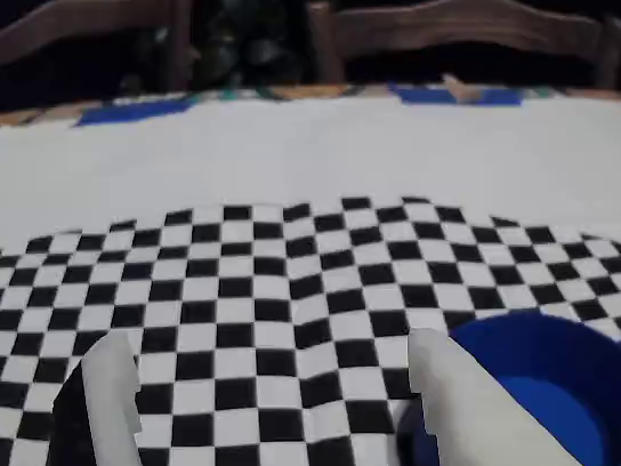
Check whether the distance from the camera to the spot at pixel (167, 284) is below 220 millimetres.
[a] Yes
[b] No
b
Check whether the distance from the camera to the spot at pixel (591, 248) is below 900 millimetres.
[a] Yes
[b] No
a
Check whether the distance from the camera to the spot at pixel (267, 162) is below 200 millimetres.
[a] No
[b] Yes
a
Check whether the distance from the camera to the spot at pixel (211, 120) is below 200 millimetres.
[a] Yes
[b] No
b
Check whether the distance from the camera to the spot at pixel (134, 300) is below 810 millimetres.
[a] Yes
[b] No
a
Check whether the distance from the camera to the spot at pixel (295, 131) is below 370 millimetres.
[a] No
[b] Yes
a
